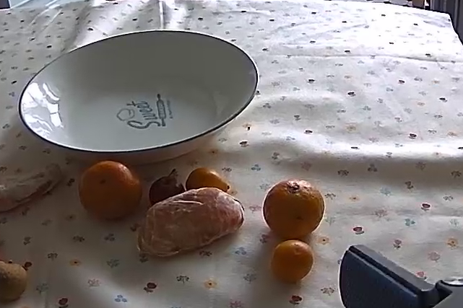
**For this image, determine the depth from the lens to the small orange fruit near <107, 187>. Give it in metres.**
0.359 metres.

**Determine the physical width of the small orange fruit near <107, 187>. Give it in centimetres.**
4.3 centimetres.

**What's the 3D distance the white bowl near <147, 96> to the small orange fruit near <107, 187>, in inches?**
6.3 inches.

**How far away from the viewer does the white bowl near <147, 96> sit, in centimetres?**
50.2 centimetres.

